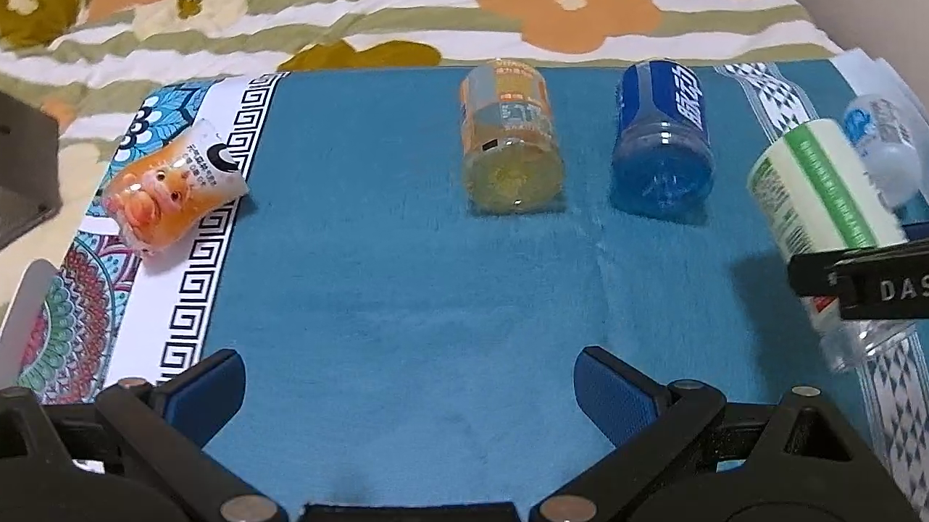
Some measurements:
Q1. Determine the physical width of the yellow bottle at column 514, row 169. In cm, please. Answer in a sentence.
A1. Measured across, the yellow bottle at column 514, row 169 comes to 5.3 centimeters.

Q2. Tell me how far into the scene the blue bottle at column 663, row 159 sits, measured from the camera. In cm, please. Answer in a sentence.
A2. From the lens, the blue bottle at column 663, row 159 is about 28.0 centimeters away.

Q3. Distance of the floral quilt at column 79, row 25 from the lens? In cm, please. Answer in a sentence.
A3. The camera's distance to the floral quilt comes out to 98.1 centimeters.

